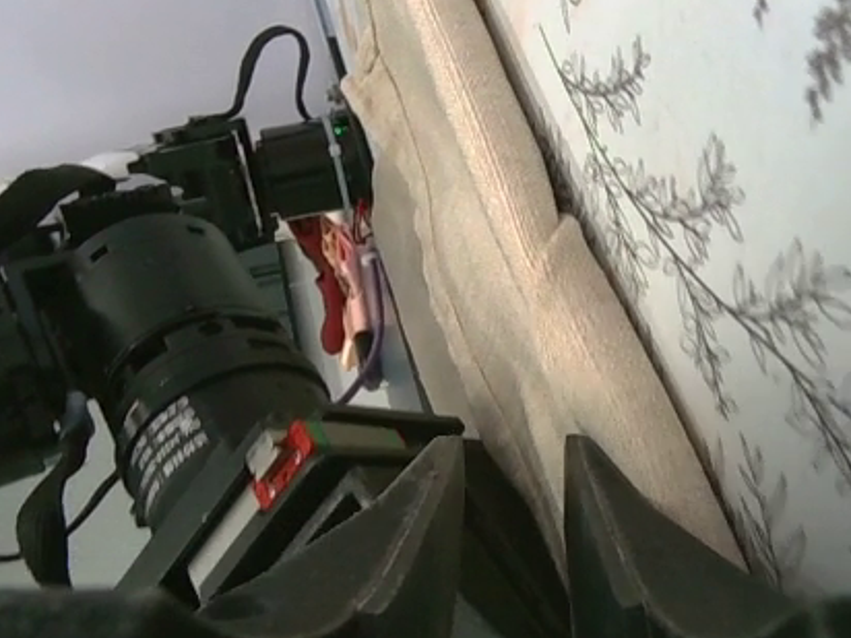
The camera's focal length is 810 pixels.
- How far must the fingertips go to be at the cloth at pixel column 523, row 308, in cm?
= 2.7
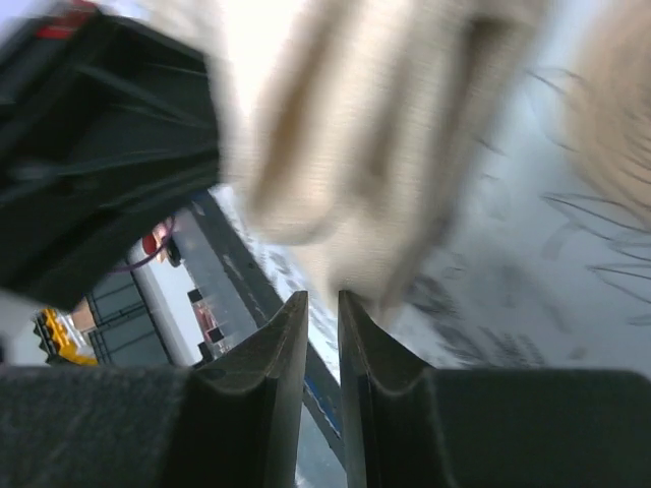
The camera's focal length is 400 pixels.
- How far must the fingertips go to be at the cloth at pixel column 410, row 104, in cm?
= 7.8
